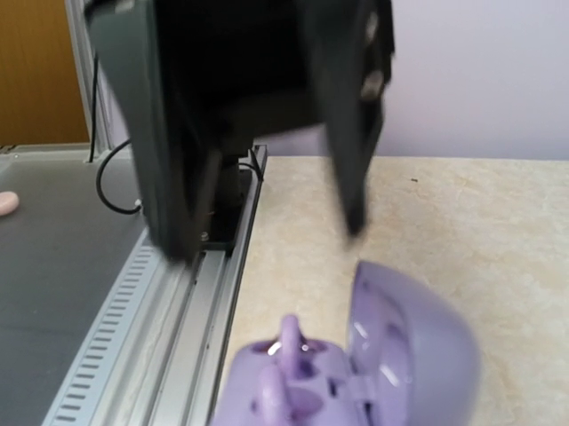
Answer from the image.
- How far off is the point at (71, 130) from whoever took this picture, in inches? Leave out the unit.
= 49.6
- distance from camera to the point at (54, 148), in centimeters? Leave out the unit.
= 80.1
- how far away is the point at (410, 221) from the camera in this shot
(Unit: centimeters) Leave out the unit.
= 55.6
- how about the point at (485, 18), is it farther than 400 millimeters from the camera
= yes
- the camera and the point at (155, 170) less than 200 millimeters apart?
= yes
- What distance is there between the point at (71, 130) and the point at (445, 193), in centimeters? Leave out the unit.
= 108.9
